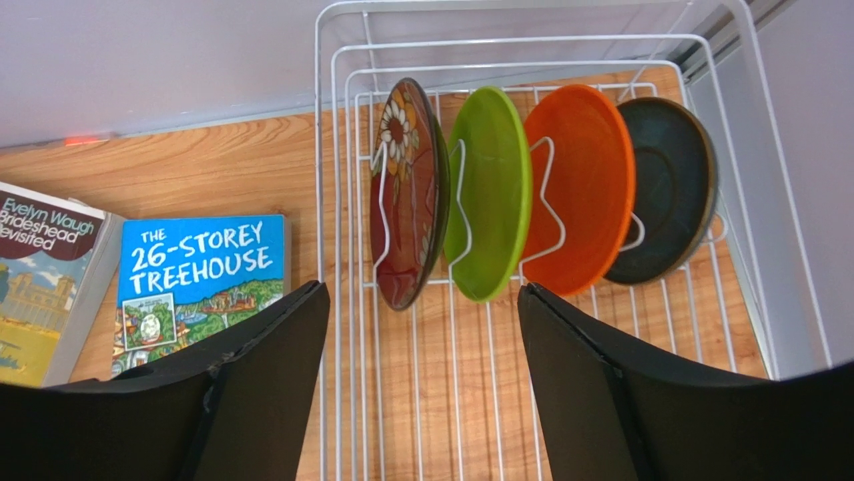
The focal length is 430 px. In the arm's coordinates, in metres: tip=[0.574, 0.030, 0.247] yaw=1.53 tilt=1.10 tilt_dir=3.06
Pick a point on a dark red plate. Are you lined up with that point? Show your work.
Dark red plate: at (416, 194)
Spot straight below the gripper: (406, 310)
Gap right in the image ~ 0.005 m
Gap up in the image ~ 0.067 m
Image right, in the arm's axes = (cos(yaw), sin(yaw)) = (cos(1.53), sin(1.53)) = (0.041, 0.999)
Image up, in the arm's axes = (-sin(yaw), cos(yaw)) = (-0.999, 0.041)
Move = gap right * image right + gap up * image up = 0.005 * (0.041, 0.999) + 0.067 * (-0.999, 0.041) = (-0.067, 0.008) m
Goal = tip + move = (0.574, 0.030) + (-0.067, 0.008) = (0.507, 0.038) m
Distance to move = sqrt((-0.067)**2 + 0.008**2) = 0.067 m
Lined up (within 0.02 m)? 0.067 >= 0.02, so no
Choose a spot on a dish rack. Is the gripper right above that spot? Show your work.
Dish rack: at (425, 408)
Spot straight below the gripper: (406, 310)
Gap right in the image ~ 0.019 m
Gap up in the image ~ -0.075 m
Image right, in the arm's axes = (cos(yaw), sin(yaw)) = (cos(1.53), sin(1.53)) = (0.041, 0.999)
Image up, in the arm's axes = (-sin(yaw), cos(yaw)) = (-0.999, 0.041)
Move = gap right * image right + gap up * image up = 0.019 * (0.041, 0.999) + (-0.075) * (-0.999, 0.041) = (0.076, 0.016) m
Goal = tip + move = (0.574, 0.030) + (0.076, 0.016) = (0.650, 0.046) m
Distance to move = sqrt(0.076**2 + 0.016**2) = 0.078 m
Lined up (within 0.02 m)? 0.078 >= 0.02, so no
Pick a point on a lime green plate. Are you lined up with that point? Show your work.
Lime green plate: at (496, 189)
Spot straight below the gripper: (406, 310)
Gap right in the image ~ 0.056 m
Gap up in the image ~ 0.074 m
Image right, in the arm's axes = (cos(yaw), sin(yaw)) = (cos(1.53), sin(1.53)) = (0.041, 0.999)
Image up, in the arm's axes = (-sin(yaw), cos(yaw)) = (-0.999, 0.041)
Move = gap right * image right + gap up * image up = 0.056 * (0.041, 0.999) + 0.074 * (-0.999, 0.041) = (-0.072, 0.059) m
Goal = tip + move = (0.574, 0.030) + (-0.072, 0.059) = (0.502, 0.089) m
Distance to move = sqrt((-0.072)**2 + 0.059**2) = 0.093 m
Lined up (within 0.02 m)? 0.093 >= 0.02, so no
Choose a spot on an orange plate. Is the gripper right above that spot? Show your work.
Orange plate: at (576, 117)
Spot straight below the gripper: (406, 310)
Gap right in the image ~ 0.116 m
Gap up in the image ~ 0.129 m
Image right, in the arm's axes = (cos(yaw), sin(yaw)) = (cos(1.53), sin(1.53)) = (0.041, 0.999)
Image up, in the arm's axes = (-sin(yaw), cos(yaw)) = (-0.999, 0.041)
Move = gap right * image right + gap up * image up = 0.116 * (0.041, 0.999) + 0.129 * (-0.999, 0.041) = (-0.124, 0.121) m
Goal = tip + move = (0.574, 0.030) + (-0.124, 0.121) = (0.450, 0.151) m
Distance to move = sqrt((-0.124)**2 + 0.121**2) = 0.173 m
Lined up (within 0.02 m)? 0.173 >= 0.02, so no
